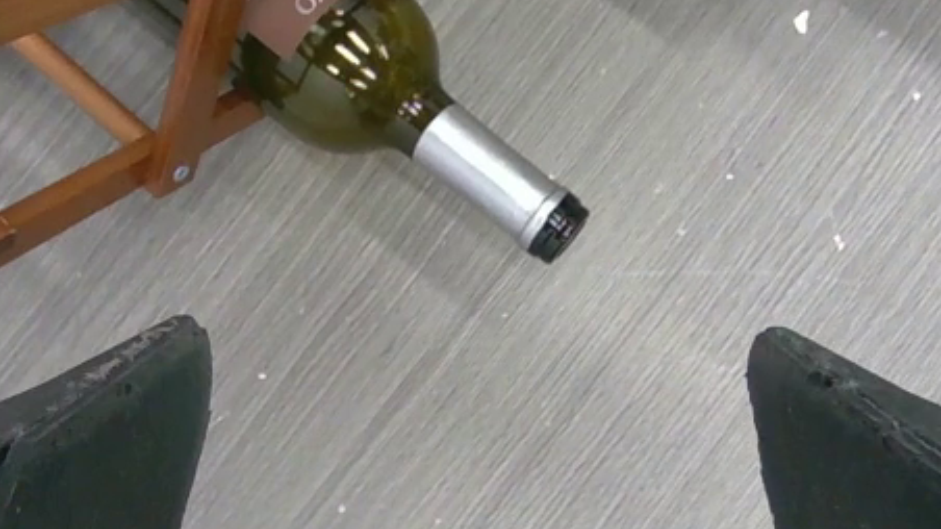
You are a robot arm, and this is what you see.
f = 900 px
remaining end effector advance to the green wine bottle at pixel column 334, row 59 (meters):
0.181
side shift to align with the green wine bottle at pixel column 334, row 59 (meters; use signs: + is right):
-0.056
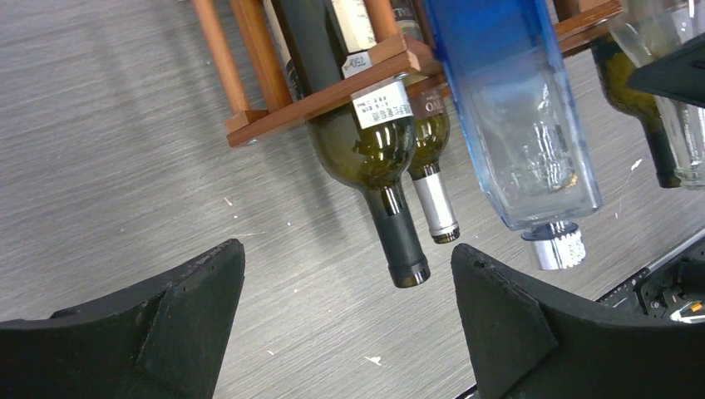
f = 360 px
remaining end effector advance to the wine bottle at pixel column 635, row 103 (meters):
0.212
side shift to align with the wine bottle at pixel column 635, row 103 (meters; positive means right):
0.278
